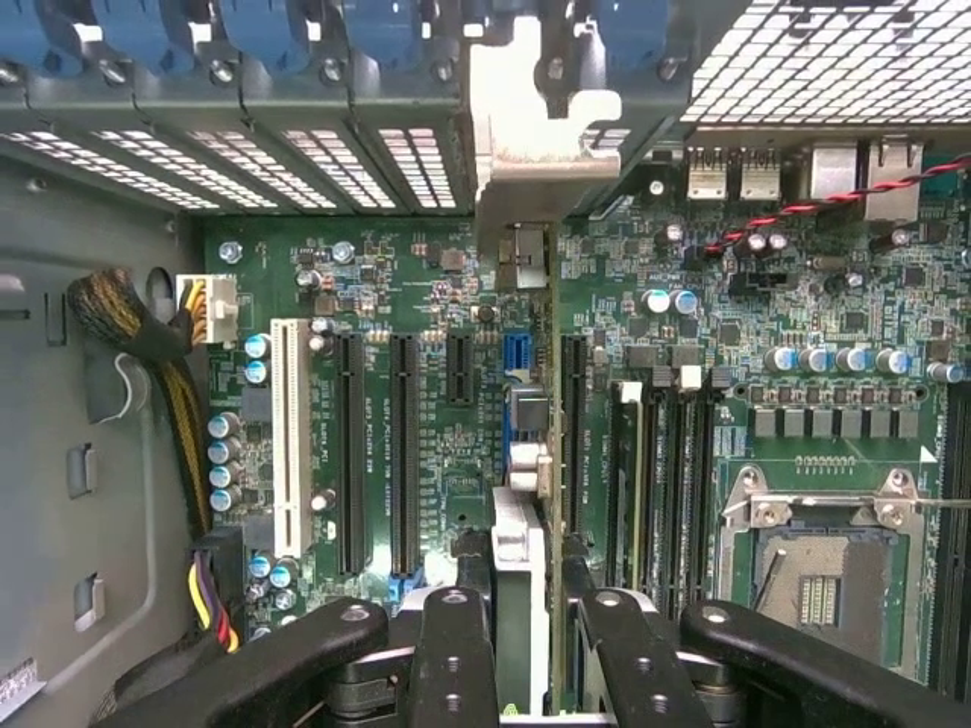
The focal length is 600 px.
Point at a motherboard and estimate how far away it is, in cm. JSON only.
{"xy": [753, 393], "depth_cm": 22.1}
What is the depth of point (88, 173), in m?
0.150
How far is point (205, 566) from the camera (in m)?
0.204
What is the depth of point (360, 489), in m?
0.225
